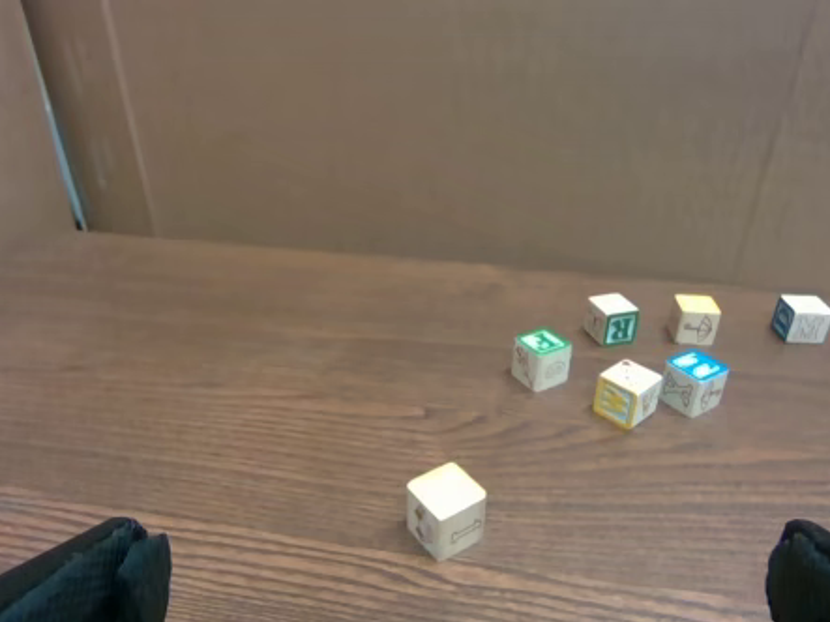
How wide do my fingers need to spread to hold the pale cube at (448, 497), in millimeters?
44 millimeters, roughly.

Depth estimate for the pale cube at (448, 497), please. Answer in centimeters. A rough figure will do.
The pale cube at (448, 497) sits about 30 centimeters away.

